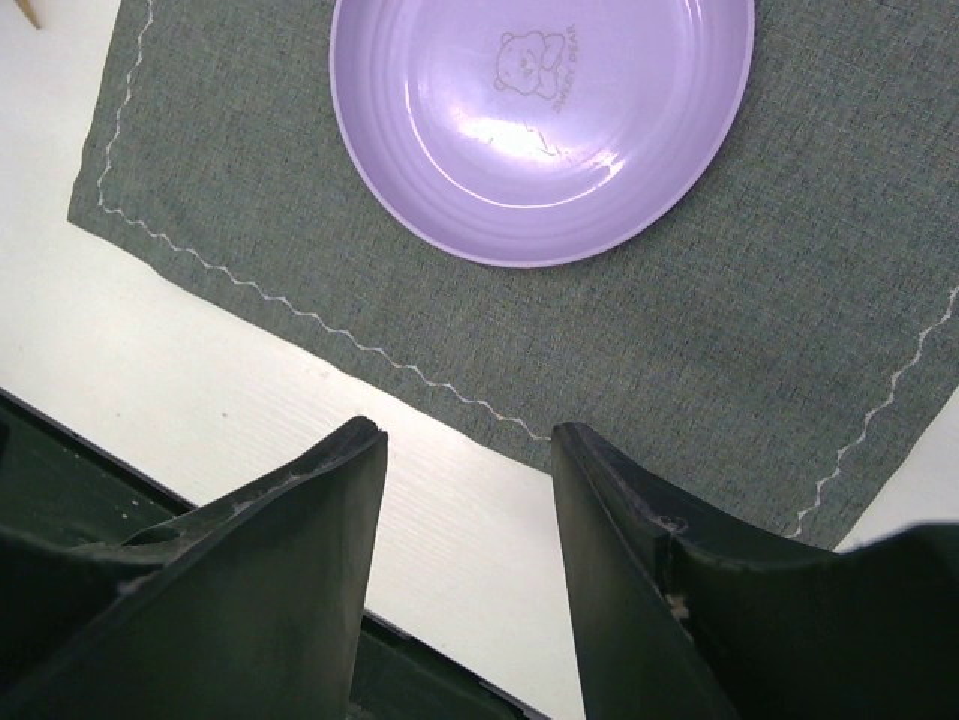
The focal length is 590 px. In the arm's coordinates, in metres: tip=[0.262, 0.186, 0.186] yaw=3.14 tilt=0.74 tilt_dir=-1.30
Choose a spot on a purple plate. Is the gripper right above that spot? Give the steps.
Purple plate: pixel (528, 134)
Going straight down, the gripper lands at: (549, 338)
Offset right in the image ~ -0.012 m
Offset up in the image ~ 0.105 m
Image right, in the arm's axes = (cos(yaw), sin(yaw)) = (cos(3.14), sin(3.14)) = (-1.000, 0.002)
Image up, in the arm's axes = (-sin(yaw), cos(yaw)) = (-0.002, -1.000)
Move = offset right * image right + offset up * image up = -0.012 * (-1.000, 0.002) + 0.105 * (-0.002, -1.000) = (0.012, -0.105) m
Goal = tip + move = (0.262, 0.186) + (0.012, -0.105) = (0.274, 0.081) m
Distance to move = sqrt(0.012**2 + (-0.105)**2) = 0.106 m
Lined up (within 0.02 m)? 0.106 >= 0.02, so no
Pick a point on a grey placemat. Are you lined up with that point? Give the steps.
Grey placemat: pixel (760, 345)
Going straight down, the gripper lands at: (549, 338)
Offset right in the image ~ 0.106 m
Offset up in the image ~ -0.001 m
Image right, in the arm's axes = (cos(yaw), sin(yaw)) = (cos(3.14), sin(3.14)) = (-1.000, 0.002)
Image up, in the arm's axes = (-sin(yaw), cos(yaw)) = (-0.002, -1.000)
Move = offset right * image right + offset up * image up = 0.106 * (-1.000, 0.002) + (-0.001) * (-0.002, -1.000) = (-0.106, 0.001) m
Goal = tip + move = (0.262, 0.186) + (-0.106, 0.001) = (0.156, 0.187) m
Distance to move = sqrt((-0.106)**2 + 0.001**2) = 0.106 m
Lined up (within 0.02 m)? 0.106 >= 0.02, so no
